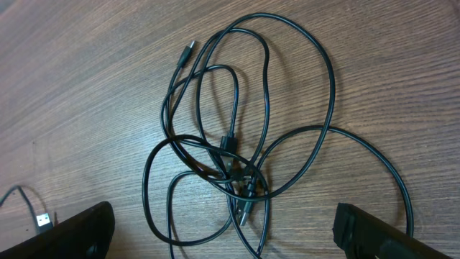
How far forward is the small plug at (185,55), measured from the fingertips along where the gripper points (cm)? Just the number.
16.6

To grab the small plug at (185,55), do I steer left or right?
left

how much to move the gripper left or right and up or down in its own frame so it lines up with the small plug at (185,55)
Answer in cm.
left by 4.2 / up by 4.2

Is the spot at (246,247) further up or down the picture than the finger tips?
down

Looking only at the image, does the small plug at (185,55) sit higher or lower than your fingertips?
higher

